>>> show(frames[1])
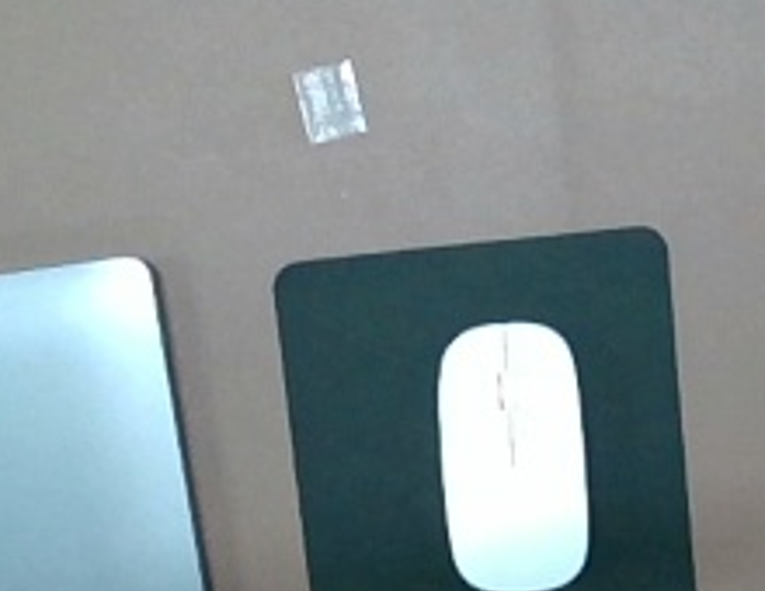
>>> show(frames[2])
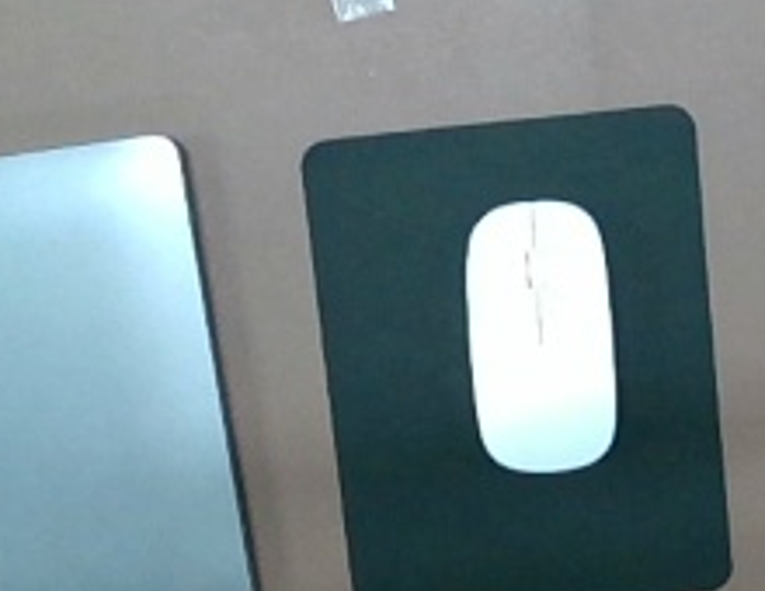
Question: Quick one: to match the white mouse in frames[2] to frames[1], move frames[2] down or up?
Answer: down

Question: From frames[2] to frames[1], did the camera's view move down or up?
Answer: up

